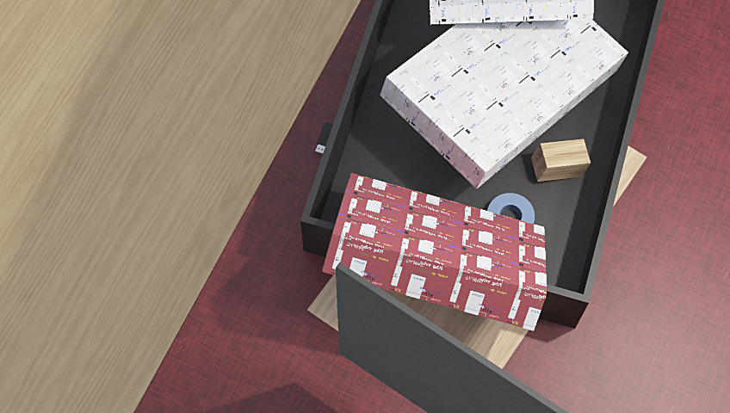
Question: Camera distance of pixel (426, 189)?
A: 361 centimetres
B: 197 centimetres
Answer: B

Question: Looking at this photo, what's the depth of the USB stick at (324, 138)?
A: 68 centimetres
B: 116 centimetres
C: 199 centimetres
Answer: C

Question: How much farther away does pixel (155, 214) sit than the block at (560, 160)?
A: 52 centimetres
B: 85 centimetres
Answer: B

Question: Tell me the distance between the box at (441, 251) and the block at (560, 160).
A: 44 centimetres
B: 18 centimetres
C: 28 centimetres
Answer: C

